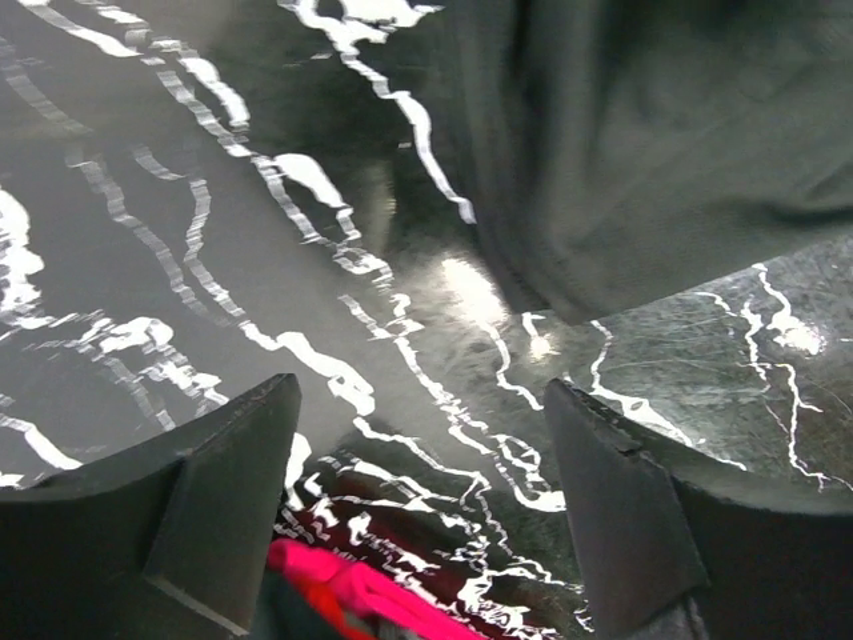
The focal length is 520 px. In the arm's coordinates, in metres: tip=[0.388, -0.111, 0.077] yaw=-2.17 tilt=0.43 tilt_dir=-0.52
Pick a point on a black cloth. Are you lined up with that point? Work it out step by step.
Black cloth: at (661, 143)
Going straight down, the gripper lands at: (429, 302)
Offset right in the picture ~ 0.080 m
Offset up in the picture ~ 0.063 m
Picture right, in the arm's axes = (cos(yaw), sin(yaw)) = (cos(-2.17), sin(-2.17)) = (-0.564, -0.826)
Picture up, in the arm's axes = (-sin(yaw), cos(yaw)) = (0.826, -0.564)
Move = offset right * picture right + offset up * picture up = 0.080 * (-0.564, -0.826) + 0.063 * (0.826, -0.564) = (0.007, -0.102) m
New position = tip + move = (0.388, -0.111) + (0.007, -0.102) = (0.395, -0.213) m
Distance to move = sqrt(0.007**2 + (-0.102)**2) = 0.102 m
Lined up (within 0.02 m)? 0.102 >= 0.02, so no
